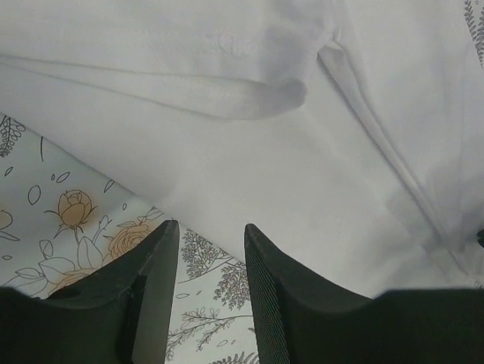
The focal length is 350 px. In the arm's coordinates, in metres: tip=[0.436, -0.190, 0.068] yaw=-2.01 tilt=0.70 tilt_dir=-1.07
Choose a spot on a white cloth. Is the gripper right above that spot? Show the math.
White cloth: at (284, 175)
Where the gripper would land: (169, 194)
Error right in the image ≈ 0.077 m
Error up in the image ≈ 0.001 m
Image right, in the arm's axes = (cos(yaw), sin(yaw)) = (cos(-2.01), sin(-2.01)) = (-0.425, -0.905)
Image up, in the arm's axes = (-sin(yaw), cos(yaw)) = (0.905, -0.425)
Move = error right × image right + error up × image up = 0.077 × (-0.425, -0.905) + 0.001 × (0.905, -0.425) = (-0.032, -0.070) m
Goal = tip + move = (0.436, -0.190) + (-0.032, -0.070) = (0.404, -0.260) m
Length of the move = √((-0.032)² + (-0.070)²) = 0.077 m
Lined up (within 0.02 m)? 0.077 ≥ 0.02, so no
